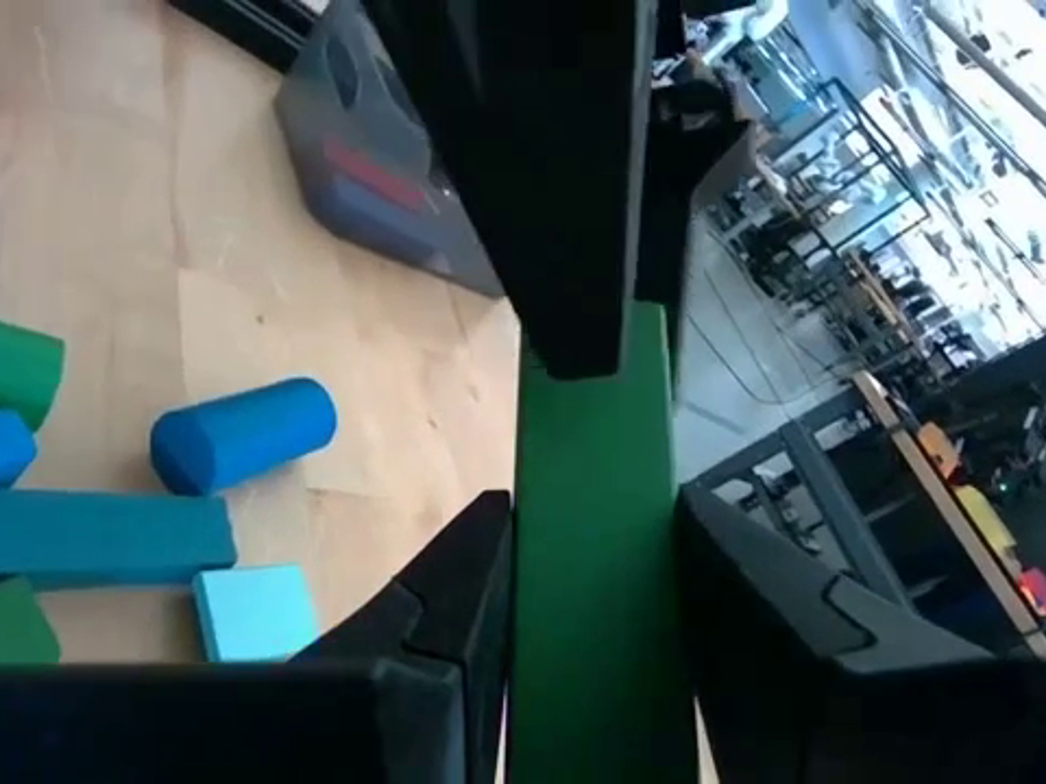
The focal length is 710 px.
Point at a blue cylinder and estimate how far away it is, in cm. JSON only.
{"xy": [234, 436], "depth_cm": 23.3}
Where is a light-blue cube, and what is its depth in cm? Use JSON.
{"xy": [258, 613], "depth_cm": 21.6}
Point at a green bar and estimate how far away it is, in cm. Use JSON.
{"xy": [602, 719], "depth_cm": 8.7}
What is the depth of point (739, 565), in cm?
7.7
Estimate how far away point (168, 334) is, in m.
0.270
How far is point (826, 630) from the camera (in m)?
0.063
